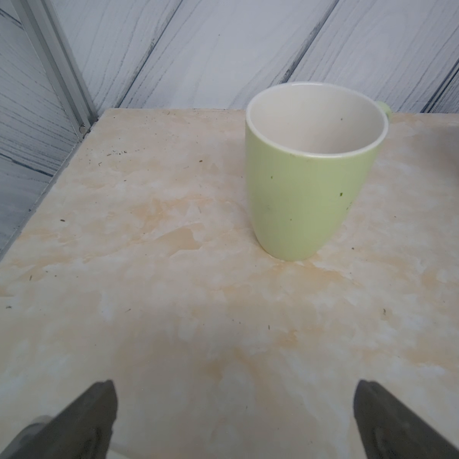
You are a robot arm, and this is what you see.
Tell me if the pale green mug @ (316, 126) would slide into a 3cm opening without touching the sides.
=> no
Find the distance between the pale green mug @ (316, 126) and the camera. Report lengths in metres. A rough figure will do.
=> 0.19m
